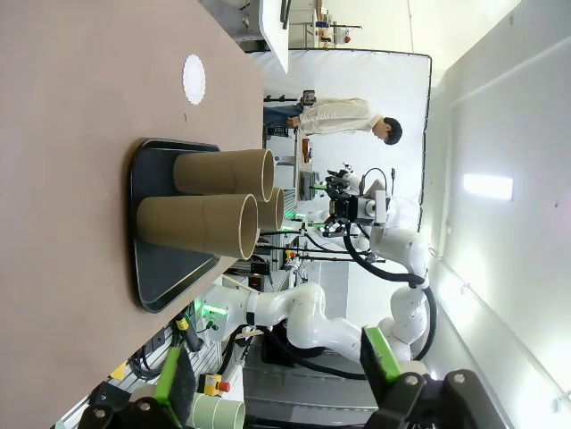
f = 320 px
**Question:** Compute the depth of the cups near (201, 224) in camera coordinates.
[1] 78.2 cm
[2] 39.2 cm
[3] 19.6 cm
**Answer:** 2

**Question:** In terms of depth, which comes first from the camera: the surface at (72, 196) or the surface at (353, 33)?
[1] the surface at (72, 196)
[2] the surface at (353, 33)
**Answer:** 1

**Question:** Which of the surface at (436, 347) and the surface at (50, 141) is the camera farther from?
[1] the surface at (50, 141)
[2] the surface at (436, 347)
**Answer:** 2

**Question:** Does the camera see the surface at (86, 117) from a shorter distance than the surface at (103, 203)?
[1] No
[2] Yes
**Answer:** 2

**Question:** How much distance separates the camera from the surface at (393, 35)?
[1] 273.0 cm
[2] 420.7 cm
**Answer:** 2

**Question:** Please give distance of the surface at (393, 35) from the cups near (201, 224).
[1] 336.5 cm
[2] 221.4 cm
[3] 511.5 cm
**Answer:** 3

